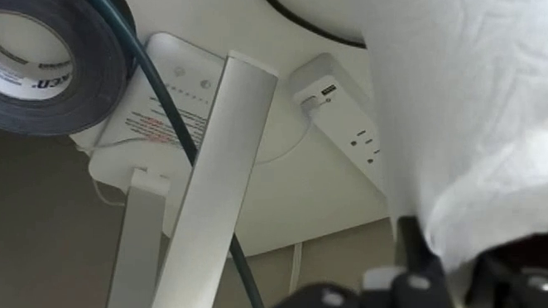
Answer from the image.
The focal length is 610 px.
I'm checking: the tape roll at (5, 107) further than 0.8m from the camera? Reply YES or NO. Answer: NO.
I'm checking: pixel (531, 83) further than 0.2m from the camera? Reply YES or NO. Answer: NO.
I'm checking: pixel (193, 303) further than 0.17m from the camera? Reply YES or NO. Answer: YES.
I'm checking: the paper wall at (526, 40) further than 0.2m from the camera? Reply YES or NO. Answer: NO.
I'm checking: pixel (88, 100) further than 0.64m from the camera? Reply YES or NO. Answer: NO.
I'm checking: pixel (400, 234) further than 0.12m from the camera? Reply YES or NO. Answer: YES.
